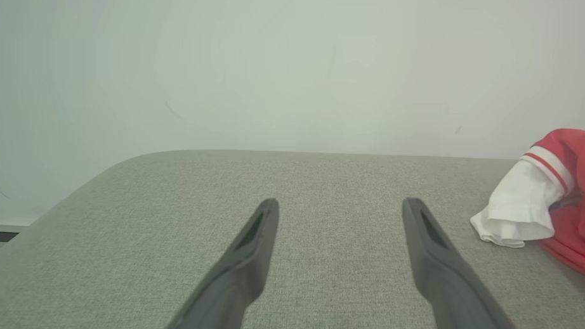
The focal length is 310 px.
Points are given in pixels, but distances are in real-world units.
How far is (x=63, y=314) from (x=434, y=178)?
0.399 m

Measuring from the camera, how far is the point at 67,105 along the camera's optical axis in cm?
69.3

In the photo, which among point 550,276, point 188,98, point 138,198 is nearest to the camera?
point 550,276

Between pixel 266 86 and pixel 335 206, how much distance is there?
37.5 cm

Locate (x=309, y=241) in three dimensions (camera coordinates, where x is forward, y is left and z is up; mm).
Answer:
(281, -16, -71)

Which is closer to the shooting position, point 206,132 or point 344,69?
point 344,69

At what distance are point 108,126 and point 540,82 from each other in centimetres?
89.2

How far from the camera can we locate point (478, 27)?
0.553 m

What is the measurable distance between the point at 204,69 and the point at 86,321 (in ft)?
1.655

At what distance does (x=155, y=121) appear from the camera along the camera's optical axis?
68.6 centimetres

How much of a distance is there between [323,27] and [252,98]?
0.625 ft

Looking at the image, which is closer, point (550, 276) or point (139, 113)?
point (550, 276)

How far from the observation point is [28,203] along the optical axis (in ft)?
2.603

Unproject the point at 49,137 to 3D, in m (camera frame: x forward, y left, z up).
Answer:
(0.724, 0.514, 0.056)

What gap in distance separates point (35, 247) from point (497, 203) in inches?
17.55

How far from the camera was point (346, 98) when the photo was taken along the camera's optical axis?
0.626 metres

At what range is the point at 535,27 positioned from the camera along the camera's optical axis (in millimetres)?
539

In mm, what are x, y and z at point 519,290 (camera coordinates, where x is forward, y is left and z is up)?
(214, -182, -101)

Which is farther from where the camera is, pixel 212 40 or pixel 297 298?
pixel 212 40

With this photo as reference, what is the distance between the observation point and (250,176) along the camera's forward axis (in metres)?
0.409

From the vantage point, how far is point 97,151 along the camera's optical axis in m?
0.725

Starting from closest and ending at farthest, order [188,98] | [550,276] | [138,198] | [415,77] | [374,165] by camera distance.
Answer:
[550,276], [138,198], [374,165], [415,77], [188,98]

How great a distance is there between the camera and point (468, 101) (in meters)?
0.600
